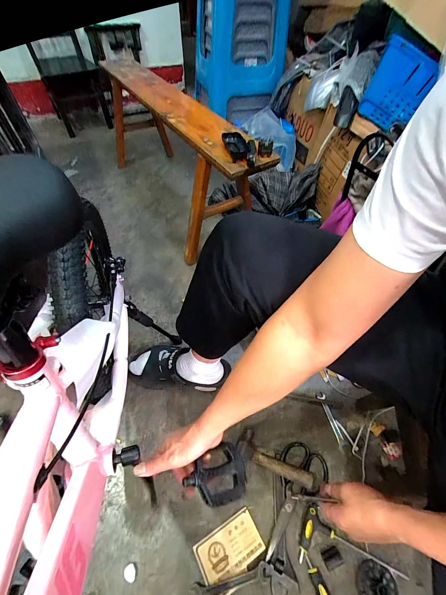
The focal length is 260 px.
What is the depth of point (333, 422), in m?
0.667
